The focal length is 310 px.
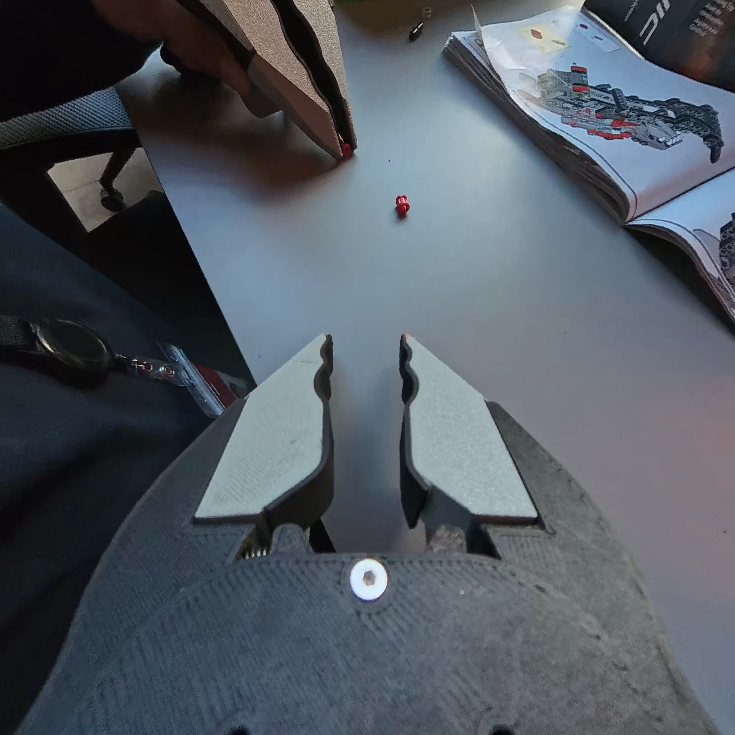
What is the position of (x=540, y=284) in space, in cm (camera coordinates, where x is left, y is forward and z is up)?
(-9.8, 17.5, 4.7)

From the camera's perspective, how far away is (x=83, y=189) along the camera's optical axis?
3.495 ft

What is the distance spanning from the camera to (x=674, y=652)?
0.396 feet

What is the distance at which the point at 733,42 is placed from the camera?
20.0 centimetres

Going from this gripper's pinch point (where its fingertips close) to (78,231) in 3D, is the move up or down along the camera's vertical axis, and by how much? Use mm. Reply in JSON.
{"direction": "up", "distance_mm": 143}

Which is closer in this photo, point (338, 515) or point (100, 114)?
point (338, 515)

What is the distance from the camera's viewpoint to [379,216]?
190 mm

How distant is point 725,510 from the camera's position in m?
0.137

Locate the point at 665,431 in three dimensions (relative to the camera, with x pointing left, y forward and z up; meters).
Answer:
(-0.143, 0.148, -0.031)

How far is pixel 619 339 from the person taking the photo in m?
0.164

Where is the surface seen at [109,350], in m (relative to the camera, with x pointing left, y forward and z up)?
(0.137, 0.163, 0.009)

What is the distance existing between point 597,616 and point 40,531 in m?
0.176

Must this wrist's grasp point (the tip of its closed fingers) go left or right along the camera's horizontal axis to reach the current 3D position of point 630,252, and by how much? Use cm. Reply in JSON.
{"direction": "right", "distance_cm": 15.6}

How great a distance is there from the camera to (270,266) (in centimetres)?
17.8

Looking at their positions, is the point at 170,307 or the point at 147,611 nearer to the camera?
the point at 147,611

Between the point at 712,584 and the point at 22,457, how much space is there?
280 mm

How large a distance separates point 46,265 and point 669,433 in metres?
0.339

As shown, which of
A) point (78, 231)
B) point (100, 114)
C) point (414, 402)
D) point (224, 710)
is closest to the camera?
point (224, 710)

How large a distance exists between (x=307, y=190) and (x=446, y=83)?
0.144m

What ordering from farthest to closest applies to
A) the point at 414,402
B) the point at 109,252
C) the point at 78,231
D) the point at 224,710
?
1. the point at 78,231
2. the point at 109,252
3. the point at 414,402
4. the point at 224,710

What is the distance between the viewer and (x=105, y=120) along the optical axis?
25.9 centimetres

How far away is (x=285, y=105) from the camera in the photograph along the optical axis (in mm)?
177

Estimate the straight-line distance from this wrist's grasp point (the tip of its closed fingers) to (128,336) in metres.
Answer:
0.150

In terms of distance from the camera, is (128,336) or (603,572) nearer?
(603,572)

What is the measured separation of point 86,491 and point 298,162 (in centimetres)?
21.6

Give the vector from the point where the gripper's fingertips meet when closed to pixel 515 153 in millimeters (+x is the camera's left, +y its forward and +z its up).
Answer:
(-100, 56, 131)

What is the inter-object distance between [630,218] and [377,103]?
186 millimetres
